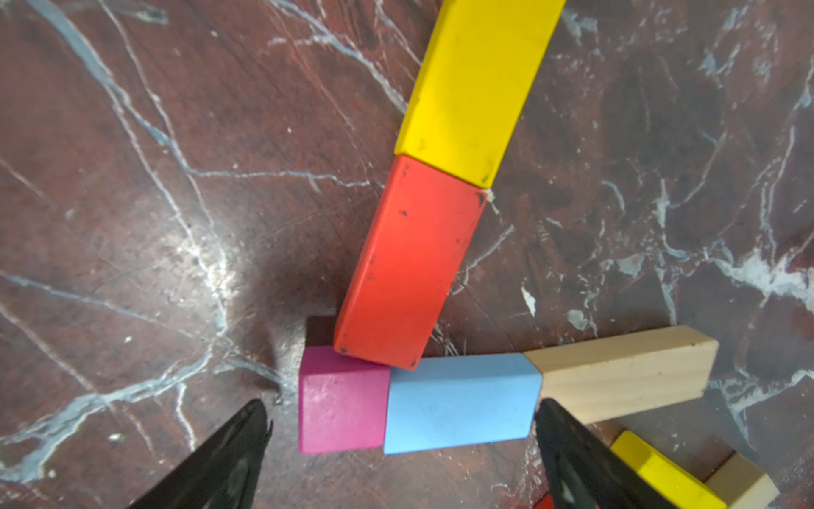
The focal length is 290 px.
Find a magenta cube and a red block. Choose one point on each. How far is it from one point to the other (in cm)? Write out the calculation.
Magenta cube: at (343, 384), depth ≈ 9.4 cm
Red block: at (430, 207), depth ≈ 8.5 cm
Gap across the image ≈ 6.0 cm
Depth gap = 9.4 − 8.5 = 0.9 cm
Distance = √(gap across the image² + depth gap²) = √(6.0² + 0.9²) = 6.1 cm
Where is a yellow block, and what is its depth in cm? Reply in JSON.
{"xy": [490, 37], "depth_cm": 7.6}
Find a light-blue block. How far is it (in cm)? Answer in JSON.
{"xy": [464, 400], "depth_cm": 10.6}
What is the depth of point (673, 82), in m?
0.107
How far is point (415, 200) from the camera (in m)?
0.083
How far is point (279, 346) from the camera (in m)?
0.102
